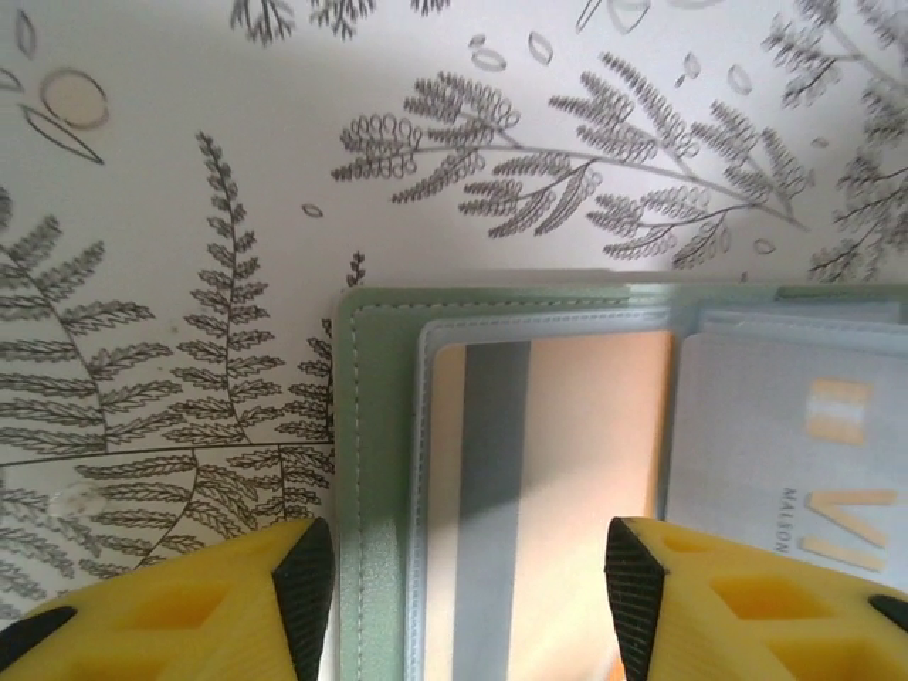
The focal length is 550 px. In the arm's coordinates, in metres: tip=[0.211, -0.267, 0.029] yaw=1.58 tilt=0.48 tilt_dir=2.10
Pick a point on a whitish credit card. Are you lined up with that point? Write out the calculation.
Whitish credit card: at (795, 454)
Going straight down, the gripper lands at: (446, 515)
Error right in the picture ≈ 0.065 m
Error up in the picture ≈ 0.008 m
Picture right, in the arm's axes = (cos(yaw), sin(yaw)) = (cos(1.58), sin(1.58)) = (-0.009, 1.000)
Picture up, in the arm's axes = (-sin(yaw), cos(yaw)) = (-1.000, -0.009)
Move = error right · picture right + error up · picture up = 0.065 · (-0.009, 1.000) + 0.008 · (-1.000, -0.009) = (-0.009, 0.065) m
Target = tip + move = (0.211, -0.267) + (-0.009, 0.065) = (0.202, -0.202) m
Distance to move = √((-0.009)² + 0.065²) = 0.066 m
Lined up (within 0.02 m)? 0.066 ≥ 0.02, so no
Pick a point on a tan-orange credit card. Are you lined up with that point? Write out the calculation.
Tan-orange credit card: at (561, 454)
Going straight down, the gripper lands at: (446, 515)
Error right in the picture ≈ 0.026 m
Error up in the picture ≈ 0.007 m
Picture right, in the arm's axes = (cos(yaw), sin(yaw)) = (cos(1.58), sin(1.58)) = (-0.009, 1.000)
Picture up, in the arm's axes = (-sin(yaw), cos(yaw)) = (-1.000, -0.009)
Move = error right · picture right + error up · picture up = 0.026 · (-0.009, 1.000) + 0.007 · (-1.000, -0.009) = (-0.007, 0.026) m
Target = tip + move = (0.211, -0.267) + (-0.007, 0.026) = (0.204, -0.241) m
Distance to move = √((-0.007)² + 0.026²) = 0.027 m
Lined up (within 0.02 m)? 0.027 ≥ 0.02, so no
